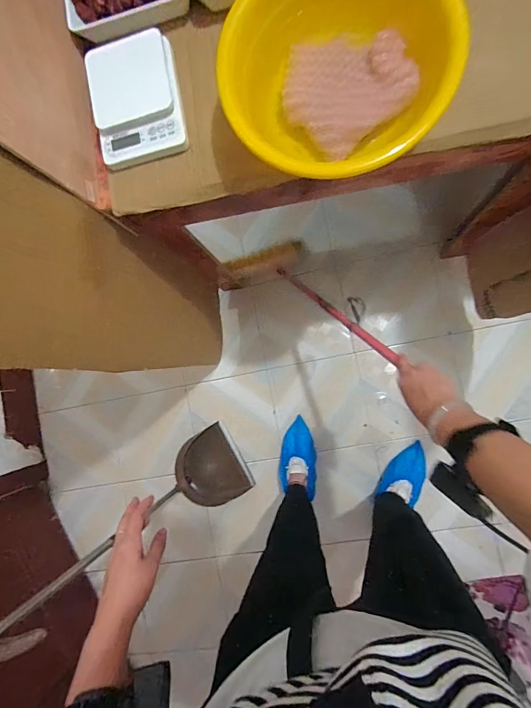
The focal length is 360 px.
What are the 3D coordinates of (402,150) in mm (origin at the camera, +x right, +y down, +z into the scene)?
(162, -241, 426)

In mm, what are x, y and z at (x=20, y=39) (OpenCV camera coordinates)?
(-302, -389, 445)

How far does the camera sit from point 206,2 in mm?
530

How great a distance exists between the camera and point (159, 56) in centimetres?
52.9

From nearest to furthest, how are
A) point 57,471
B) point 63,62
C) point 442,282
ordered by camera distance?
point 63,62
point 442,282
point 57,471

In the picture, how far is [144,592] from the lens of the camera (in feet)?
1.36

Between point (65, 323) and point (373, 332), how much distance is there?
100.3cm

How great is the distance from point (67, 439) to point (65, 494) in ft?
0.65

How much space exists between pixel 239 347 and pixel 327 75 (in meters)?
0.88

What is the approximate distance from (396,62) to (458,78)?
0.10 meters

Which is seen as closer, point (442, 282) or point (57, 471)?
point (442, 282)

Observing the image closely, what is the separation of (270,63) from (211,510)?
1241 millimetres

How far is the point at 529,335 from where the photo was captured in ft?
3.64

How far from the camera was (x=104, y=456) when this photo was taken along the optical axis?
134.5cm

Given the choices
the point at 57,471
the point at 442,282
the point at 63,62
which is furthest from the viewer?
the point at 57,471

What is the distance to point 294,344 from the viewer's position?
1.23 meters

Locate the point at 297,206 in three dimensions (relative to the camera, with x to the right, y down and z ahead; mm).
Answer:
(107, -492, 1206)

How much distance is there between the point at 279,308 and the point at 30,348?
867 millimetres

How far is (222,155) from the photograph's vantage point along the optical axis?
0.54m

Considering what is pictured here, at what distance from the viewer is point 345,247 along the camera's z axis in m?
1.18

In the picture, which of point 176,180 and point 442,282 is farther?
point 442,282

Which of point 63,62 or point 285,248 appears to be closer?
point 63,62

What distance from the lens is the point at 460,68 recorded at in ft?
1.31
